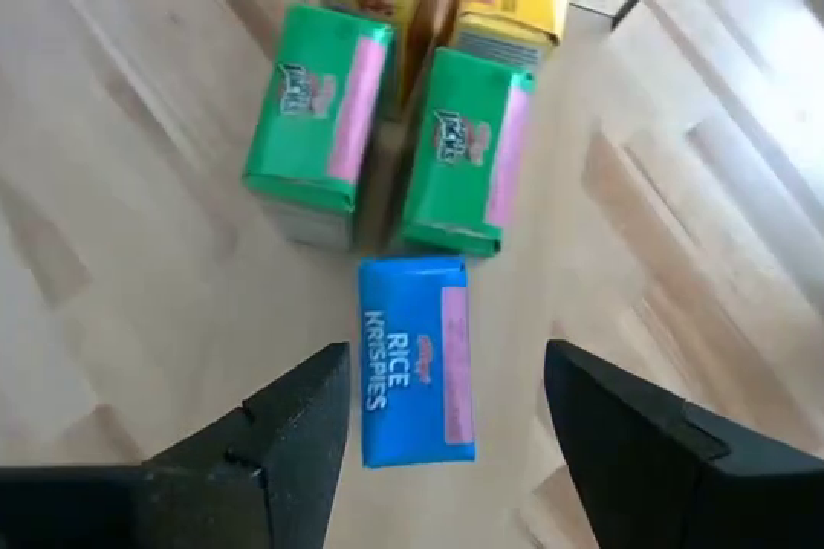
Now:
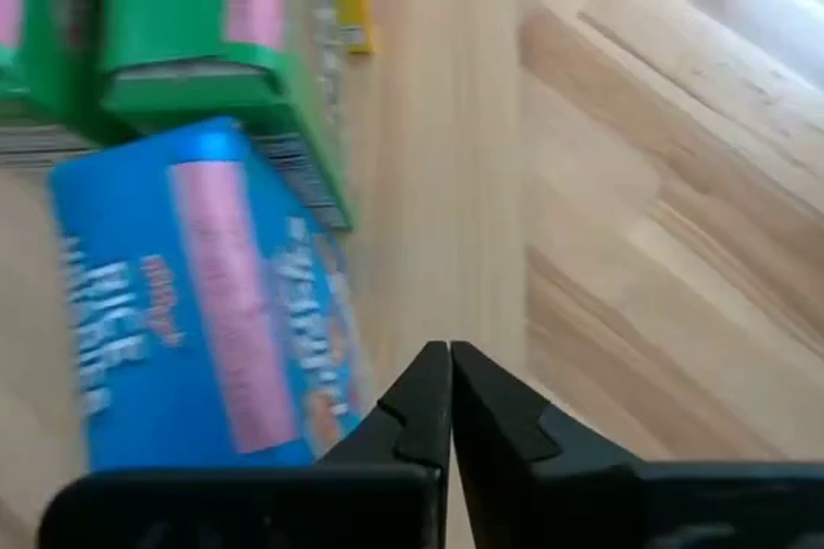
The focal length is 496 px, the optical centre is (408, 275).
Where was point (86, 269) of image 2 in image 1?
[384, 332]
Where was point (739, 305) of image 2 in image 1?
[676, 386]
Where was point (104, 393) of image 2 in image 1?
[382, 400]
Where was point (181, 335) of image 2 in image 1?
[430, 378]
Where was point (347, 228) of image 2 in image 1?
hidden
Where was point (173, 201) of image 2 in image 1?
[438, 306]
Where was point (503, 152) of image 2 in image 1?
[555, 249]
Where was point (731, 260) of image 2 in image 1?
[679, 354]
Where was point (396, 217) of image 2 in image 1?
[472, 277]
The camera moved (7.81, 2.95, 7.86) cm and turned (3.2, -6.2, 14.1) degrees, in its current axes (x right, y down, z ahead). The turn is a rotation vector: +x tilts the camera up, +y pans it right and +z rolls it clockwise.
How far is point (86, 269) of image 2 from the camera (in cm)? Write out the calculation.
Match in image 1: (384, 332)
Lens distortion: small
Corrected for the turn = (384, 332) rotated by (-3.2, 6.2, -14.1) degrees = (455, 358)
Disparity in x = 455 - 86 = 369 px
Pixels from centre = 455 - 408 = 47 px
Depth = (focal length * move right - pixels from centre * move ahead) / disparity = (496 * 7.81 - 47 * 7.86) / 369 = (3873.76 - 369.42) / 369 = 3504.34 / 369 = 9.5 cm
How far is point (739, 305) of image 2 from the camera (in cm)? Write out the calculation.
Match in image 1: (676, 386)
Lens distortion: small
Corrected for the turn = (676, 386) rotated by (-3.2, 6.2, -14.1) degrees = (778, 343)
Disparity in x = 778 - 739 = 39 px
Pixels from centre = 778 - 408 = 370 px
Depth = (focal length * move right - pixels from centre * move ahead) / disparity = (496 * 7.81 - 370 * 7.86) / 39 = (3873.76 - 2908.2) / 39 = 965.56 / 39 = 24.8 cm
